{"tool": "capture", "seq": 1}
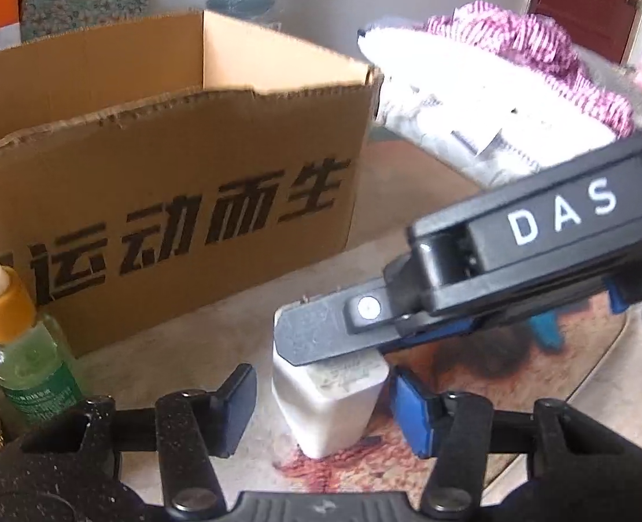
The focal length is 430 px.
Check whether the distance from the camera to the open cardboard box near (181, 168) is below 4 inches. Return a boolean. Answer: False
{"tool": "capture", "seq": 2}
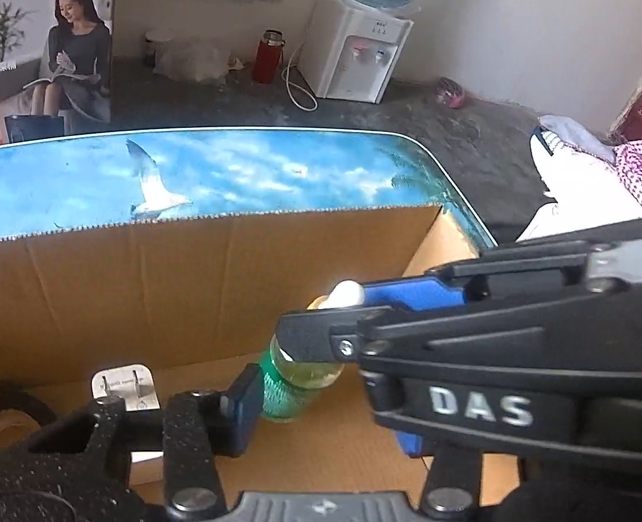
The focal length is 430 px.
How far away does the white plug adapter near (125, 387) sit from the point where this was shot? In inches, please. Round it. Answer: I'd estimate 7 inches.
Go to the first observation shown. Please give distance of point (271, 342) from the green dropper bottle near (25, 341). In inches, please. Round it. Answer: Somewhere around 5 inches.
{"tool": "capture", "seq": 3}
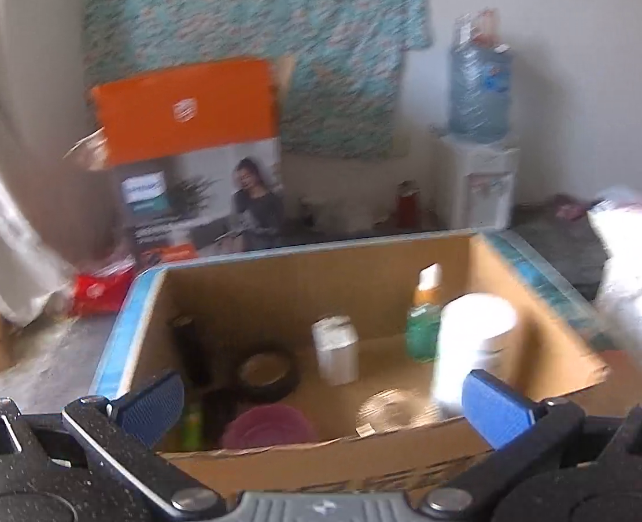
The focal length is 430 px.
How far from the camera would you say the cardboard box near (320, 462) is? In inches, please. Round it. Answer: Around 9 inches.
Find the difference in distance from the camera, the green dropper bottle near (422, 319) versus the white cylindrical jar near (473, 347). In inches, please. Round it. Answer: Around 4 inches, I think.
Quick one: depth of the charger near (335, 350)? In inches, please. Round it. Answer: It's roughly 15 inches from the lens.
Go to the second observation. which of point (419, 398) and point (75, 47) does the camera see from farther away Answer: point (75, 47)
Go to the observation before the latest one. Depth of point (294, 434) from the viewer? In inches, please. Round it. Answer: That's 9 inches.
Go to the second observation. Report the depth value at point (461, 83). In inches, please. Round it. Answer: It's 71 inches away.
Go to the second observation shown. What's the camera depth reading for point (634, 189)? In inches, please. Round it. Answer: The depth is 17 inches.
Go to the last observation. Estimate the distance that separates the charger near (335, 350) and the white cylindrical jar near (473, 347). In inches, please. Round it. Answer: 5 inches
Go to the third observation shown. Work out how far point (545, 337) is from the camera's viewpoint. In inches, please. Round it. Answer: Estimated at 12 inches.
